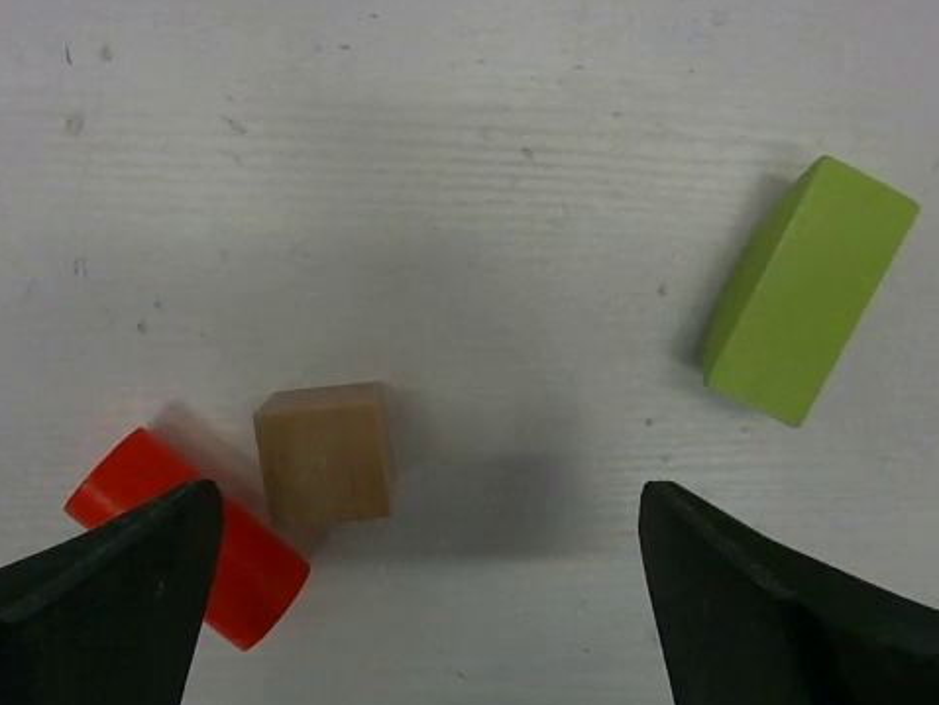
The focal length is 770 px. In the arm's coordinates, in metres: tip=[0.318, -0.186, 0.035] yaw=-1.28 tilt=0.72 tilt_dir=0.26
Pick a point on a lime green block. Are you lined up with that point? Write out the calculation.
Lime green block: pixel (816, 260)
Where the gripper would land if it went straight down: (423, 493)
Offset right in the picture ≈ 0.082 m
Offset up in the picture ≈ 0.055 m
Picture right, in the arm's axes = (cos(yaw), sin(yaw)) = (cos(-1.28), sin(-1.28)) = (0.287, -0.958)
Picture up, in the arm's axes = (-sin(yaw), cos(yaw)) = (0.958, 0.287)
Move = offset right · picture right + offset up · picture up = 0.082 · (0.287, -0.958) + 0.055 · (0.958, 0.287) = (0.076, -0.063) m
Target = tip + move = (0.318, -0.186) + (0.076, -0.063) = (0.394, -0.249) m
Distance to move = √(0.076² + (-0.063)²) = 0.099 m
Lined up (within 0.02 m)? 0.099 ≥ 0.02, so no
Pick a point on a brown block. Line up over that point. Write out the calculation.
Brown block: pixel (323, 442)
Where the gripper would land if it went straight down: (423, 493)
Offset right in the picture ≈ -0.020 m
Offset up in the picture ≈ 0.016 m
Picture right, in the arm's axes = (cos(yaw), sin(yaw)) = (cos(-1.28), sin(-1.28)) = (0.287, -0.958)
Picture up, in the arm's axes = (-sin(yaw), cos(yaw)) = (0.958, 0.287)
Move = offset right · picture right + offset up · picture up = -0.020 · (0.287, -0.958) + 0.016 · (0.958, 0.287) = (0.010, 0.024) m
Target = tip + move = (0.318, -0.186) + (0.010, 0.024) = (0.328, -0.162) m
Distance to move = √(0.010² + 0.024²) = 0.026 m
Already lined up (within 0.02 m)? 0.026 ≥ 0.02, so no
